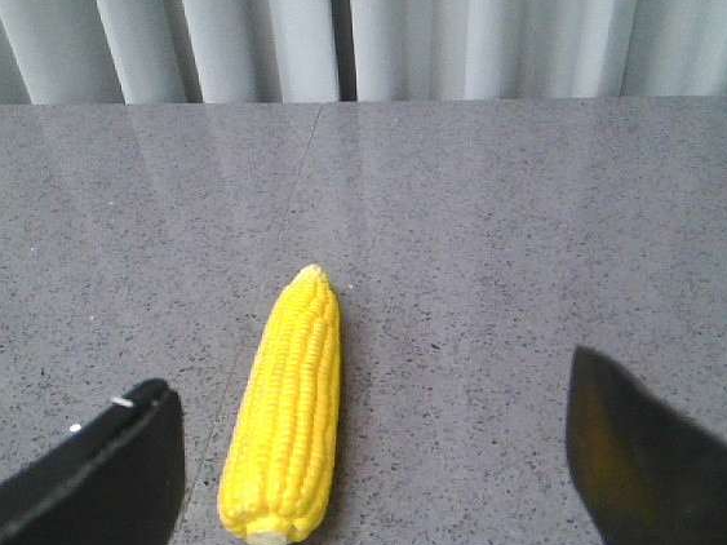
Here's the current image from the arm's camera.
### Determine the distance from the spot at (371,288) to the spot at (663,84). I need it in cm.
It comes to 42.6 cm.

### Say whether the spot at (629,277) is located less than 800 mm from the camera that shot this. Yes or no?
yes

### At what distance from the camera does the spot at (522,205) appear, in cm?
Depth: 51.1 cm.

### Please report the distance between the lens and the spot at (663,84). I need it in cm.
Its depth is about 65.6 cm.

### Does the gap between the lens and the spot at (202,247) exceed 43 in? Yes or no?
no

